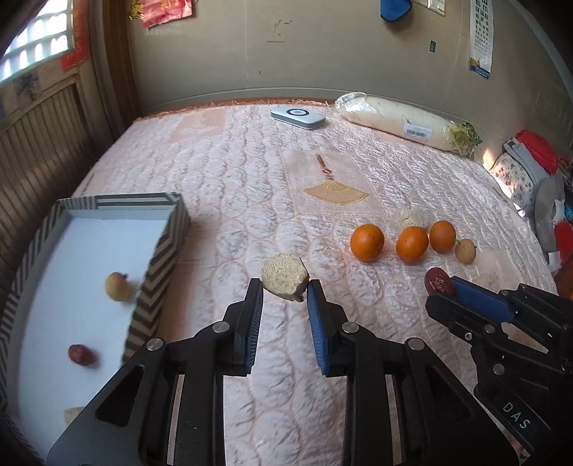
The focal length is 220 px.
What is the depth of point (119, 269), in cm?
16.8
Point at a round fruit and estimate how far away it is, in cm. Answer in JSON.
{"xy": [367, 241], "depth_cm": 16.9}
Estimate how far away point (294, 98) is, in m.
0.490
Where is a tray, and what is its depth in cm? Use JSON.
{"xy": [98, 227], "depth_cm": 19.8}
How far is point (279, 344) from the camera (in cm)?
14.1
